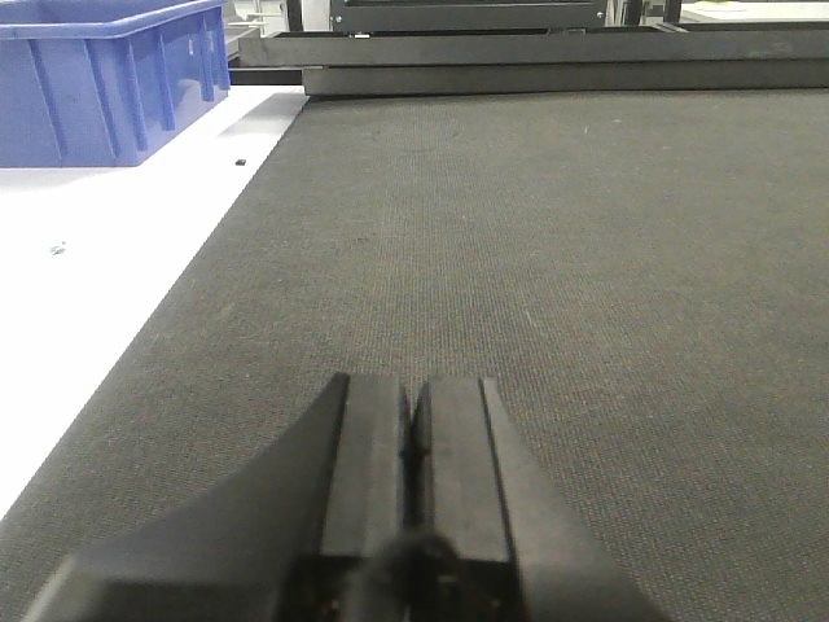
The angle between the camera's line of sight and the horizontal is 30 deg.
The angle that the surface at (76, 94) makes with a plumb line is 3 deg.
